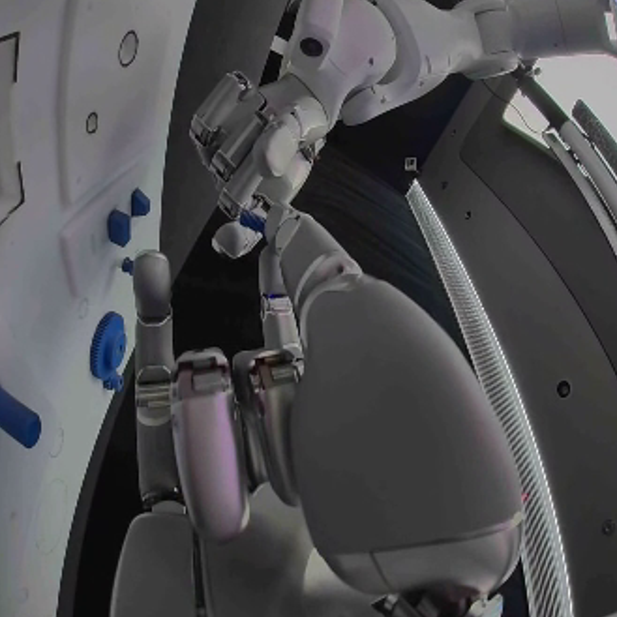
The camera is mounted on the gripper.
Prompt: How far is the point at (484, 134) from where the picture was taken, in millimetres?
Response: 1656 mm

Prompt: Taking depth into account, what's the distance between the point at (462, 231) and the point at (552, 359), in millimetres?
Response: 1134 mm

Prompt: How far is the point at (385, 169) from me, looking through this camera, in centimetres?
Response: 254.7 cm

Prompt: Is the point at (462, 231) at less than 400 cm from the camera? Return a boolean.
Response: true

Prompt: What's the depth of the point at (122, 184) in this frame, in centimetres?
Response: 18.4 cm

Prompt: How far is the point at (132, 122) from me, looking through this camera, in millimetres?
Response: 162 mm

